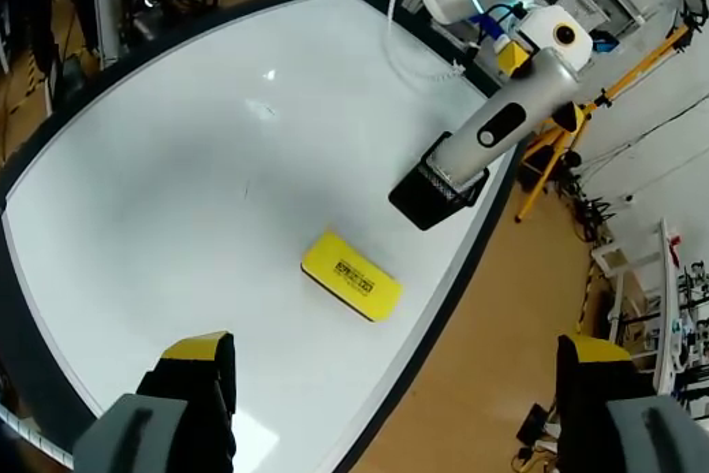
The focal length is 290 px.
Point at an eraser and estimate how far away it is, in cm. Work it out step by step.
Location: (350, 278)
Edges: (310, 246), (393, 309)
Apparent size = sqrt((393 - 310)^2 + (309 - 246)^2) = 104 px
True size: about 11.2 cm
Depth = focal length * true size / apparent size = 290 * 11.2 / 104 = 31.2 cm
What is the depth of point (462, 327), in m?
1.25
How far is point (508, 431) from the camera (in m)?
1.13
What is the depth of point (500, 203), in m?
0.49
